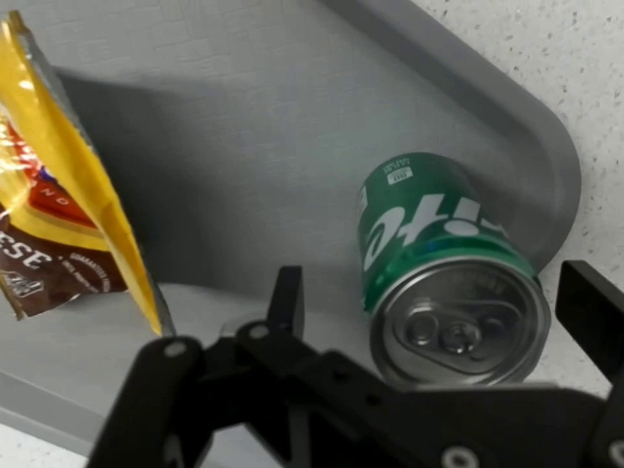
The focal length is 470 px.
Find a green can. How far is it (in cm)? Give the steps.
Pixel: (435, 260)
Opposite edges: (362, 275), (528, 262)
Apparent span = √((528 - 362)² + (275 - 262)²) = 167 px
Actual span ≈ 5.0 cm
Depth = focal length · actual span / apparent span = 470 · 5.0 / 167 = 14.1 cm
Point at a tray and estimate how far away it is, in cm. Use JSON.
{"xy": [259, 129], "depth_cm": 22.0}
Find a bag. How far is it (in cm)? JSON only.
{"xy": [32, 207], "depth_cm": 18.9}
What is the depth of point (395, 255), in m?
0.143
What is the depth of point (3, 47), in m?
0.144
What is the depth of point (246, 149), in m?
0.224
